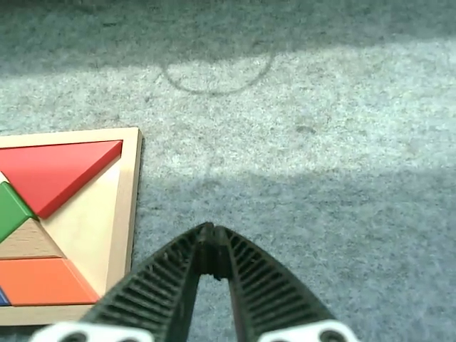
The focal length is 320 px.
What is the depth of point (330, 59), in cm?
24.4
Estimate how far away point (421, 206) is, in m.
0.192
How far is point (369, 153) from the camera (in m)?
0.209
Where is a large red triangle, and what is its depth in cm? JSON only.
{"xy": [46, 174], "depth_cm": 20.8}
